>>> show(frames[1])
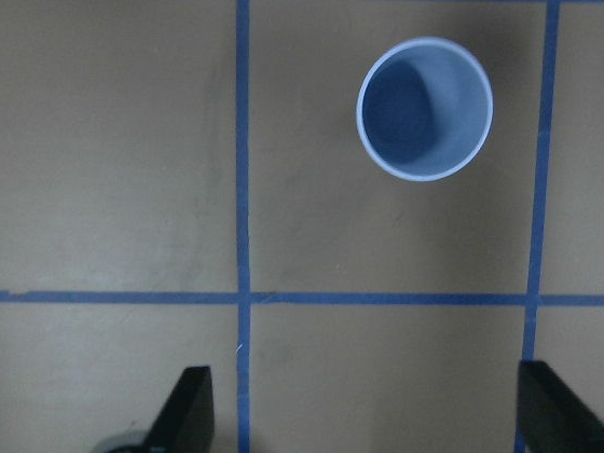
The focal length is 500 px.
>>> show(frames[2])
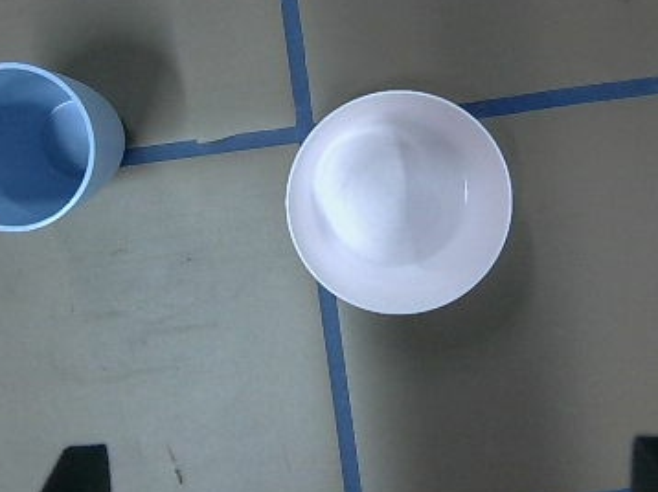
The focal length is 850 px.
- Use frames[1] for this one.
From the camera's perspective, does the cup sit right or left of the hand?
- right
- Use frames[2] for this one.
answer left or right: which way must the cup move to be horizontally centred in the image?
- right
